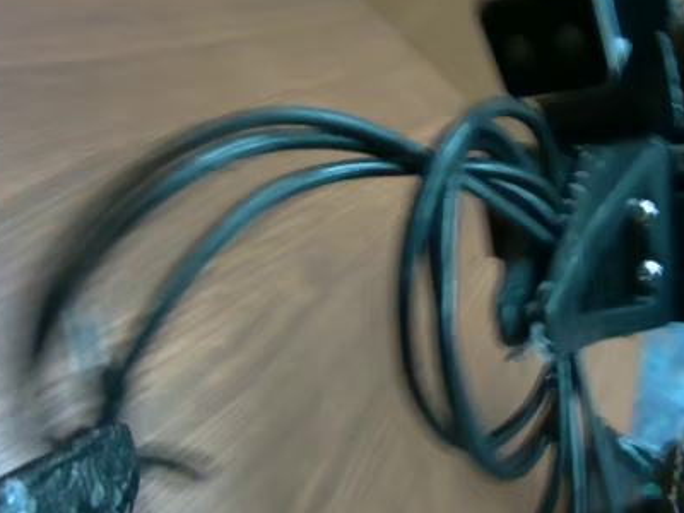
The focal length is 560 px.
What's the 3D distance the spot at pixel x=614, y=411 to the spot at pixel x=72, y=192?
Roughly 57.4cm
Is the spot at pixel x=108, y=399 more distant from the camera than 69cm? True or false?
False
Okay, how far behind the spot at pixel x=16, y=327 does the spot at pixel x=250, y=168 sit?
Roughly 18.1cm
